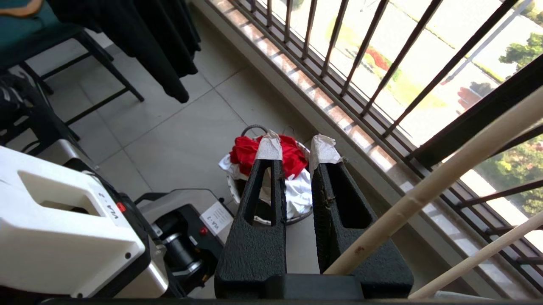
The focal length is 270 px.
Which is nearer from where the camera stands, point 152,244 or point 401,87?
point 152,244

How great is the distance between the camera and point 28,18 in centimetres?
95.6

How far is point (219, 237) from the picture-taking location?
1075 millimetres

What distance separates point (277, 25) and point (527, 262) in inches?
54.42

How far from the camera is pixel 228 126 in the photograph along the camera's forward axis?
154.8cm

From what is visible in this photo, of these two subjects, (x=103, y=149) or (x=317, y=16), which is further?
(x=103, y=149)

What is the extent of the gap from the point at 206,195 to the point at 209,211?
0.068 metres

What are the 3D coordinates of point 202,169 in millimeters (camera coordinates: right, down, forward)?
(-379, 84, 1458)

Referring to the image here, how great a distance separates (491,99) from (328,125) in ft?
2.133

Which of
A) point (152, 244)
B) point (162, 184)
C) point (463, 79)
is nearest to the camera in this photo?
point (152, 244)

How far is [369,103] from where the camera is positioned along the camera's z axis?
110.2 cm

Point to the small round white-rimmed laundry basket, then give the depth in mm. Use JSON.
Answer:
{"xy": [231, 187], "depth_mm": 1073}

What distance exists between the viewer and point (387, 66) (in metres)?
0.942

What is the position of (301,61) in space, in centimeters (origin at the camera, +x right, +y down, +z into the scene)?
(13.1, -43.2, 128.4)

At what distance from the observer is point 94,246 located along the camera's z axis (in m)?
0.409

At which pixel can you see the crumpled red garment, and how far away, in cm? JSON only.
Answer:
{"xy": [248, 153], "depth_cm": 101.4}

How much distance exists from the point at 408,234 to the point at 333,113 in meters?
0.673

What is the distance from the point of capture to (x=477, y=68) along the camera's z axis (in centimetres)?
71.1

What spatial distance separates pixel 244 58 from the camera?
164.2cm
